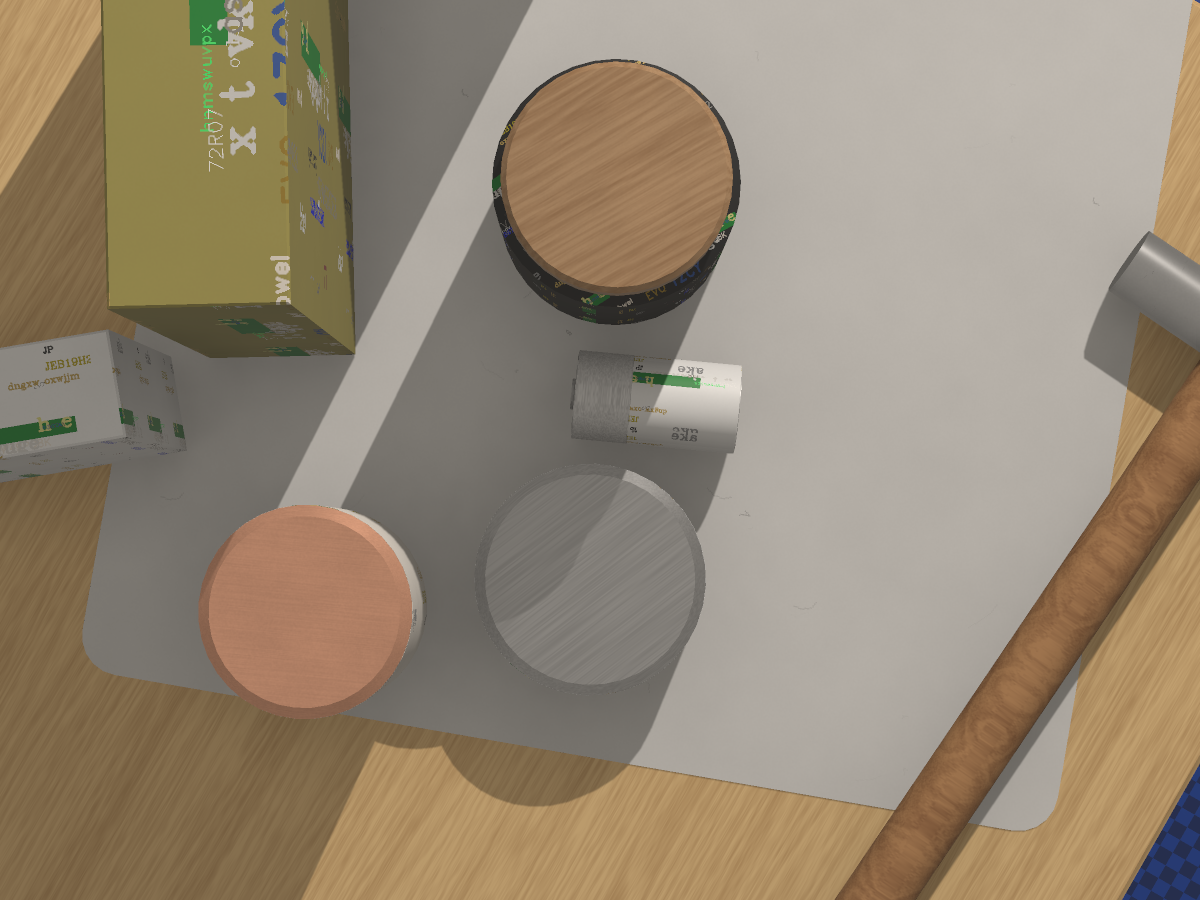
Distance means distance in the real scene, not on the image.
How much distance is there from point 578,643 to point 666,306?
0.127 m

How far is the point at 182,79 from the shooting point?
103.1 centimetres

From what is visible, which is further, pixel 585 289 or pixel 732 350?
pixel 732 350

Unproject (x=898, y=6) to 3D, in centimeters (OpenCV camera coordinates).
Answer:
(11.3, -16.8, 130.8)

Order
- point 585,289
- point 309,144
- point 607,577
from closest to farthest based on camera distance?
1. point 309,144
2. point 585,289
3. point 607,577

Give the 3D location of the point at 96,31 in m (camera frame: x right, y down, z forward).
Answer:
(-0.190, -0.158, 1.308)

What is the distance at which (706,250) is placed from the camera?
3.881ft

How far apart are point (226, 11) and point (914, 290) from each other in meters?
0.364

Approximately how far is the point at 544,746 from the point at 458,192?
21.1 cm

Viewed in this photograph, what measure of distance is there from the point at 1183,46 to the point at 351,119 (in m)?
0.315

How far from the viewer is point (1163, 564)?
4.275 ft

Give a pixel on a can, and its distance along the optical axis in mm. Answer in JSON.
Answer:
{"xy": [311, 610], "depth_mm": 1192}

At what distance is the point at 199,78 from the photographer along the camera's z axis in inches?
40.61

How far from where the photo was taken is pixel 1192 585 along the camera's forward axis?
4.275 feet

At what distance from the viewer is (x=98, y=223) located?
1306 mm

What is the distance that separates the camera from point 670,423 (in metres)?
1.273

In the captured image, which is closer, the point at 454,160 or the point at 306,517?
the point at 306,517

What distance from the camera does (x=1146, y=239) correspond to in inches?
50.49
